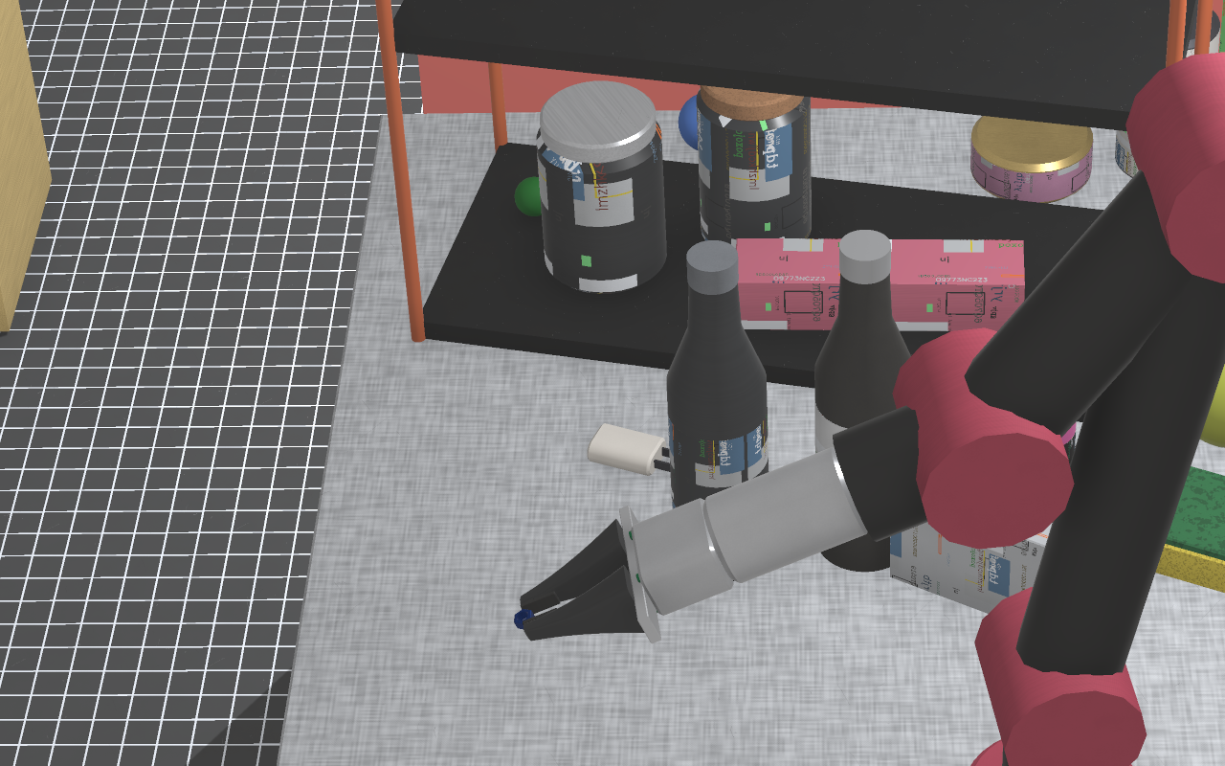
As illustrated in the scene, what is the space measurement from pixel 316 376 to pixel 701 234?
3.424 feet

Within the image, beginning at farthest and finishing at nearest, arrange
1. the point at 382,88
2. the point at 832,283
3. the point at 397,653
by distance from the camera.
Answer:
the point at 382,88 > the point at 832,283 > the point at 397,653

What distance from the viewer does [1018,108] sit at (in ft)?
6.754

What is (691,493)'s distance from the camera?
2063mm

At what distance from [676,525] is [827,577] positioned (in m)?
0.357

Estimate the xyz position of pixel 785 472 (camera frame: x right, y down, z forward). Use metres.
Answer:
(0.088, 0.046, 1.744)

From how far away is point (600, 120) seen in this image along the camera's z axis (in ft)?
7.364

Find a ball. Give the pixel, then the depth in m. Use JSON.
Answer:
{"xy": [528, 196], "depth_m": 2.356}

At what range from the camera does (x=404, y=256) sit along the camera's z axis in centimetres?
225.1

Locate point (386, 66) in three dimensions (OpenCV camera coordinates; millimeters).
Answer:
(-143, -200, 2153)

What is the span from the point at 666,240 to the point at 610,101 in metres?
0.129

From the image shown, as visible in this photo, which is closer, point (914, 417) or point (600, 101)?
point (914, 417)

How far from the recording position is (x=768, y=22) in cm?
213.1

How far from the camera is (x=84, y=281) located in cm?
346.2

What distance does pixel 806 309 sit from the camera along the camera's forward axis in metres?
2.253

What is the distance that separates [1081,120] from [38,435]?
149.9 cm

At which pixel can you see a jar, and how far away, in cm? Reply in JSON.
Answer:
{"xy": [601, 187], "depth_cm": 223.9}

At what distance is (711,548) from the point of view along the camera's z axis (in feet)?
5.705

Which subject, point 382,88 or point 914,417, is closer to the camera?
point 914,417
